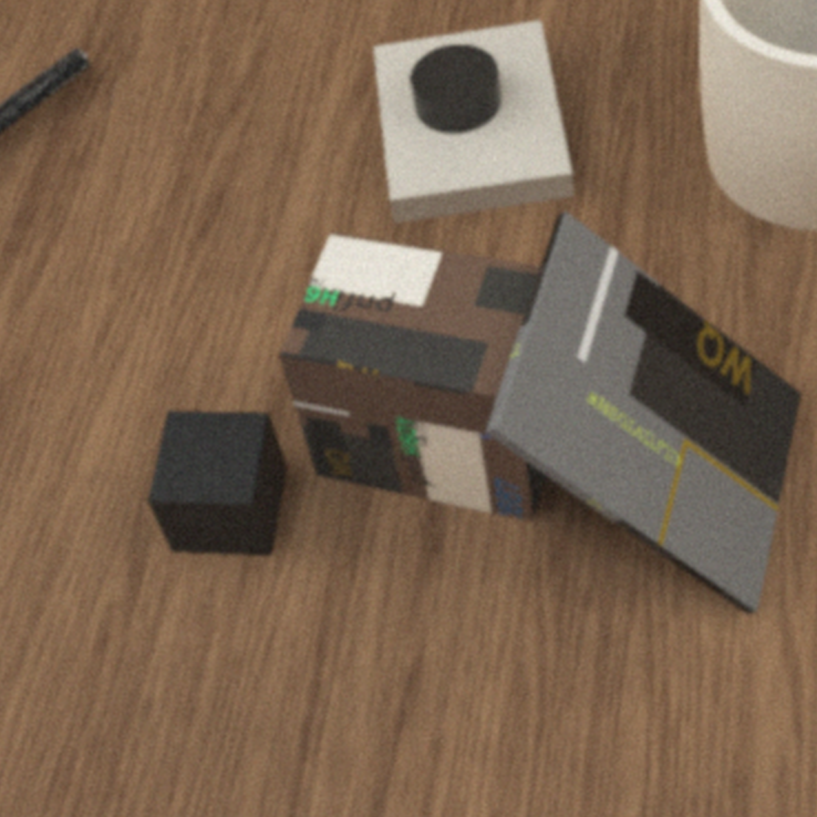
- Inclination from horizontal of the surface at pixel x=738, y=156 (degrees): 86°
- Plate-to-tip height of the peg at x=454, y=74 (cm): 1.3 centimetres
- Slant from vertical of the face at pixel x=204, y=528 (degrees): 0°
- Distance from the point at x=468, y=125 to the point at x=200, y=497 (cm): 17.1 centimetres
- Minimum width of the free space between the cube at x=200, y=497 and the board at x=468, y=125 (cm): 10.1 centimetres
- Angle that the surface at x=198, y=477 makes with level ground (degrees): 0°
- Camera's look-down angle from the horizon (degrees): 55°
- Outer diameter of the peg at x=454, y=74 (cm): 3.1 centimetres
